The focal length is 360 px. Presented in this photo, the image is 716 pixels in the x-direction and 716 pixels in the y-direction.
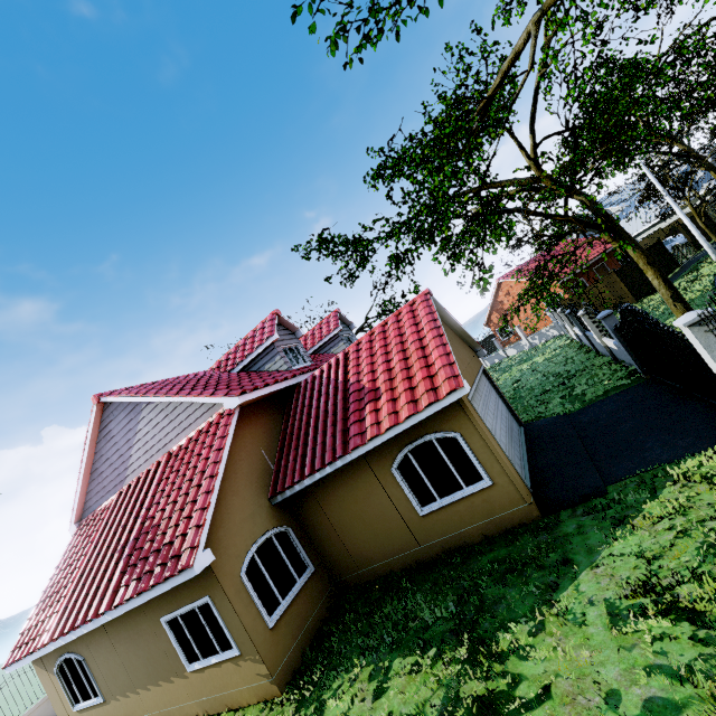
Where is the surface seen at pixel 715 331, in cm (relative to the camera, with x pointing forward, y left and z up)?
(621, -620, 46)

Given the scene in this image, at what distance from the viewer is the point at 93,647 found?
10.1 meters

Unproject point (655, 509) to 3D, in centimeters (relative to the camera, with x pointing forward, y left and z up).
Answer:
(615, -510, -260)

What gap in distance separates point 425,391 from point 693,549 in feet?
15.9

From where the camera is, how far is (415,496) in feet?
29.2

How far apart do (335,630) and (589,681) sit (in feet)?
19.4

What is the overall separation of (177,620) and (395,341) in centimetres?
878

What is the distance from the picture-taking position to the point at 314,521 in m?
10.1

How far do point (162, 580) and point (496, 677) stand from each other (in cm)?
658

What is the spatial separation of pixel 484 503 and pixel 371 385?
396 cm

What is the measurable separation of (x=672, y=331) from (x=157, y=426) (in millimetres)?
14579

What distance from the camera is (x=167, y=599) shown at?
853 cm

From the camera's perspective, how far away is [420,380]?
850 centimetres

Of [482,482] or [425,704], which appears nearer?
[425,704]

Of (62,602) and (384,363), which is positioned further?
(62,602)

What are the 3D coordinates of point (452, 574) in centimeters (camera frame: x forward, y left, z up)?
(783, -207, -473)

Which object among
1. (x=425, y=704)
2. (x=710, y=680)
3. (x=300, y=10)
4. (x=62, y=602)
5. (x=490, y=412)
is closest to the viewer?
(x=710, y=680)

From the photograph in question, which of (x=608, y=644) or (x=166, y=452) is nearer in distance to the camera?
(x=608, y=644)

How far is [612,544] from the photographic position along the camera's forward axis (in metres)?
5.95

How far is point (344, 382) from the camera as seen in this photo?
10992mm

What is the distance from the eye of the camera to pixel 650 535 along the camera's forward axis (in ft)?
18.7

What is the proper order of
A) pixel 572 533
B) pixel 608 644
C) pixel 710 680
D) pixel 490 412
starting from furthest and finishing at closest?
pixel 490 412 > pixel 572 533 > pixel 608 644 > pixel 710 680

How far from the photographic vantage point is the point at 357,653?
732cm
